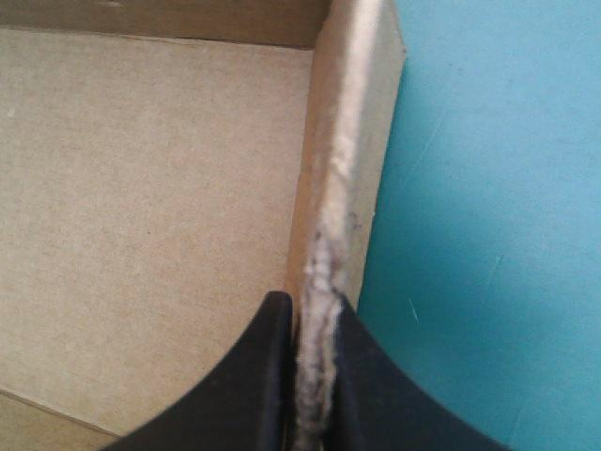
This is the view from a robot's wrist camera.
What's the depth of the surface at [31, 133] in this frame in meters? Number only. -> 0.22
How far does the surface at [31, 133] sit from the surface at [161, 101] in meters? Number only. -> 0.07
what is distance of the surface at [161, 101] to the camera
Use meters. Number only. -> 0.20
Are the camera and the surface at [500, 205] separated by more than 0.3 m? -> nope
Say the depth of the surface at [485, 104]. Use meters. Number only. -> 0.17
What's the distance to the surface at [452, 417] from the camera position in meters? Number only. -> 0.07
